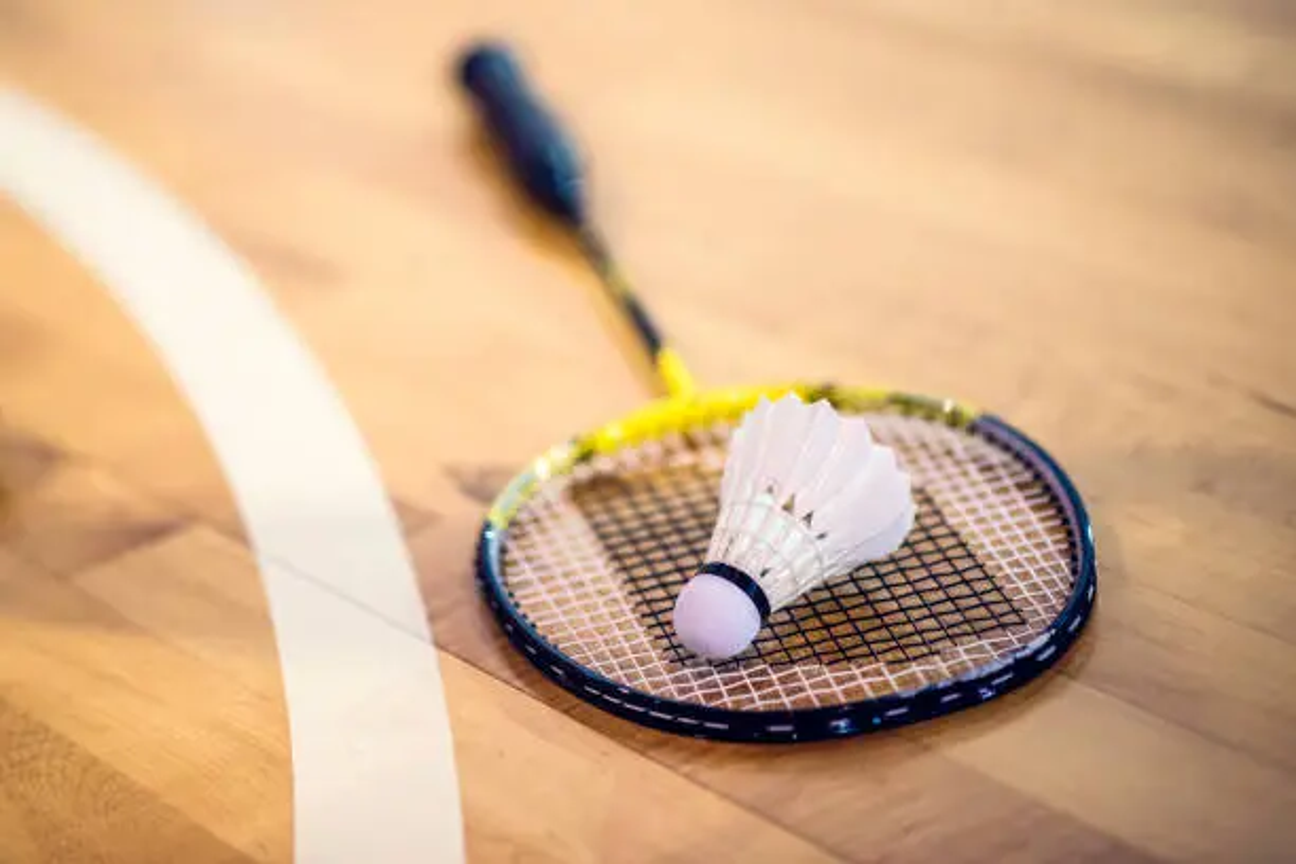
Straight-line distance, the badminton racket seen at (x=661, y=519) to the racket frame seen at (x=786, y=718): 0.14 meters.
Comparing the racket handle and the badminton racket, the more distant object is the racket handle.
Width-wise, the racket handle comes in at 0.03 meters.
